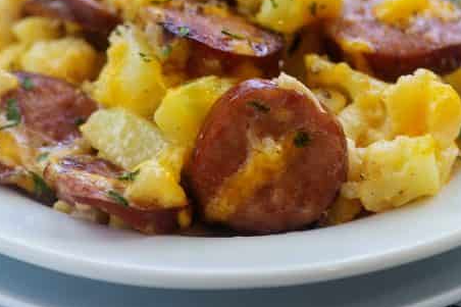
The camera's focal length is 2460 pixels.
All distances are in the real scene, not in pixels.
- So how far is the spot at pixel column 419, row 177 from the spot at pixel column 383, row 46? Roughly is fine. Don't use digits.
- Two inches
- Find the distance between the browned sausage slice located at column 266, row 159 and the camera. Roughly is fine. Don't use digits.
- Twenty-four inches
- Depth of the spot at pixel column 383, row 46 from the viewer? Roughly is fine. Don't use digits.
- Twenty-six inches
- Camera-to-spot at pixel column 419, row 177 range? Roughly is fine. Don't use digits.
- Twenty-five inches
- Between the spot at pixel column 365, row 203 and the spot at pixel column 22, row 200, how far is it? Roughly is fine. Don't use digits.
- Three inches
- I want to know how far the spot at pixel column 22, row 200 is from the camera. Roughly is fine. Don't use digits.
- Twenty-five inches
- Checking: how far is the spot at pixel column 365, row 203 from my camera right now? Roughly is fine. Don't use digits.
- Twenty-five inches
